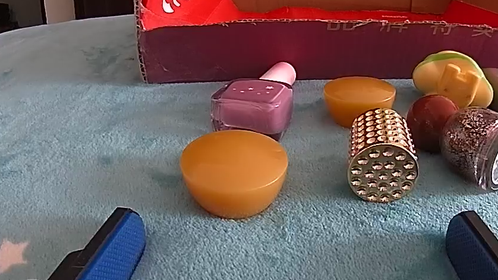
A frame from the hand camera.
**Question:** Which side of the purple bottle at [245, 104], left or right in the image, would need padding to protect it from a sideways knock against the gold studded cylinder at [384, 166]? Return JSON.
**Answer:** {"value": "right"}

**Question:** An instruction says 'move ___ from the gold studded cylinder at [384, 166] to reach the purple bottle at [245, 104]' in the camera's view. Which word would make it wrong, left or right? Return JSON.
**Answer:** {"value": "right"}

